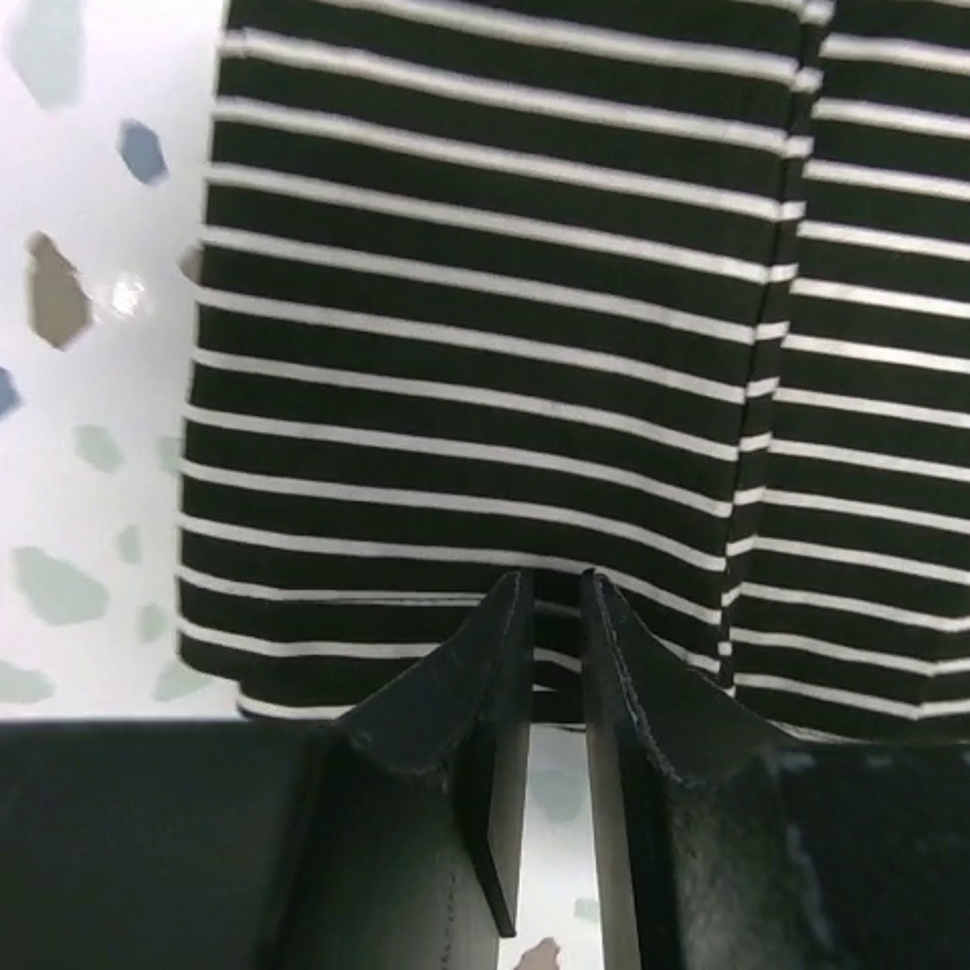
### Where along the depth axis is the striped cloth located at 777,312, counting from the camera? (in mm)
139mm.

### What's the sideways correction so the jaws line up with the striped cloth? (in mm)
Right 39mm.

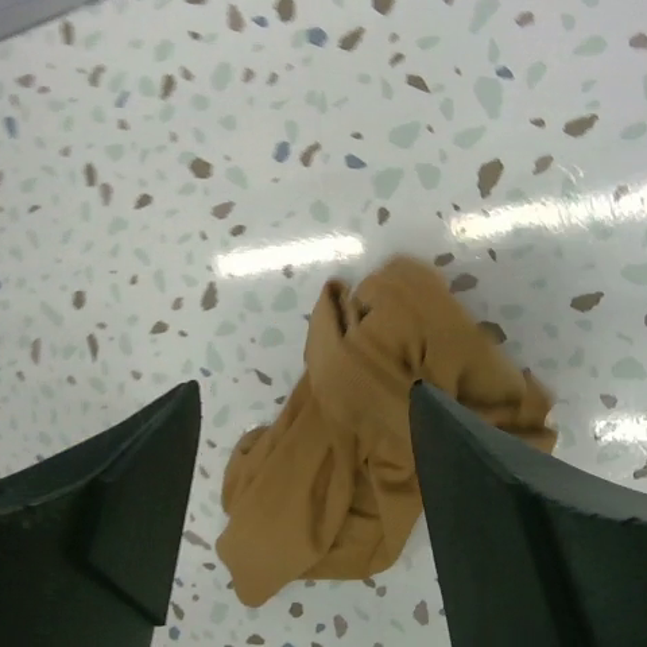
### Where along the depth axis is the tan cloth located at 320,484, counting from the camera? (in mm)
386mm.

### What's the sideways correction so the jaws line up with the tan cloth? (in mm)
Right 10mm.

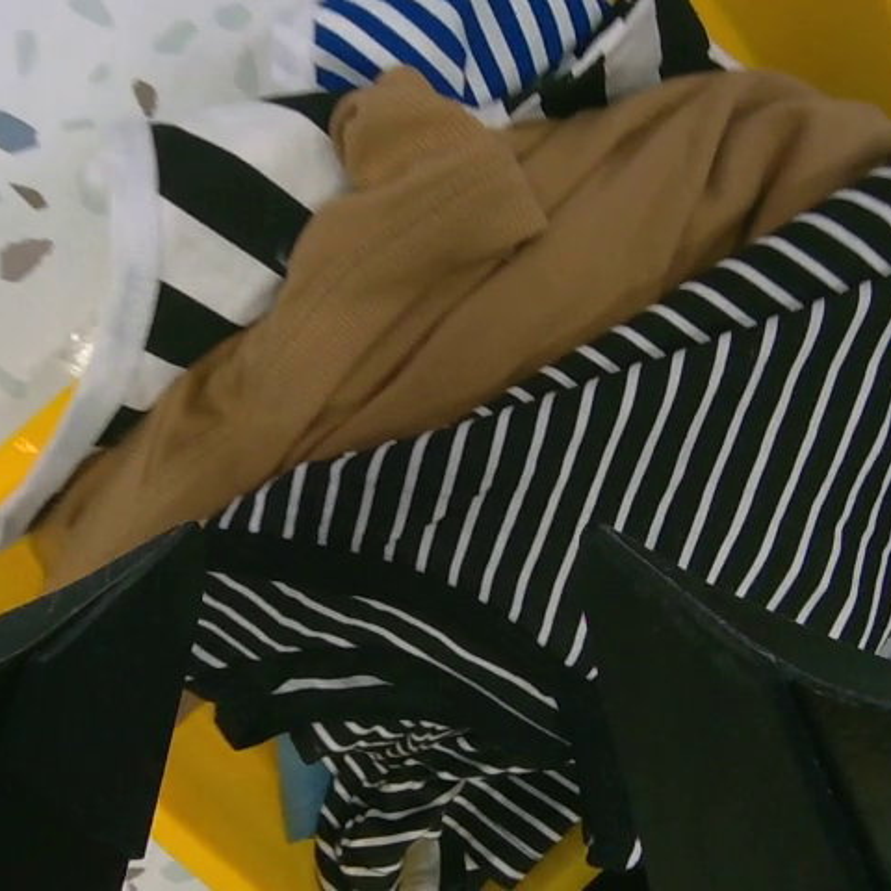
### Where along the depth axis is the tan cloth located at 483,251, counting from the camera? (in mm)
191mm.

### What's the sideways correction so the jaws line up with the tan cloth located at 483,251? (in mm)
Right 24mm.

